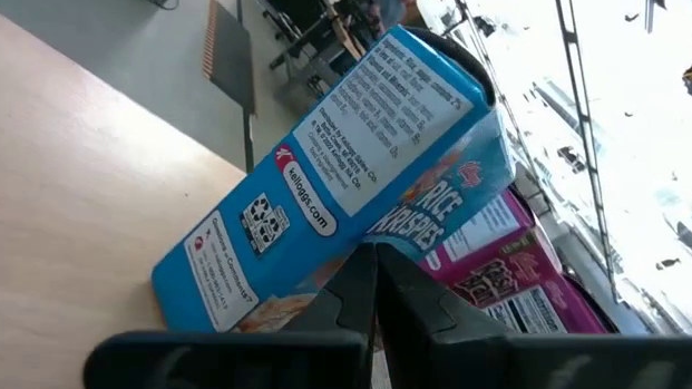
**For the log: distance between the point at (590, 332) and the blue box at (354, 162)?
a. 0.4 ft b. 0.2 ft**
a

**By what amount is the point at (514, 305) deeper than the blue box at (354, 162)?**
0.2 ft.

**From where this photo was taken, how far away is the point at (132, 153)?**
0.5 ft.

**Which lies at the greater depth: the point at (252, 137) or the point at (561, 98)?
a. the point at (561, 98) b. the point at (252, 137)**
a

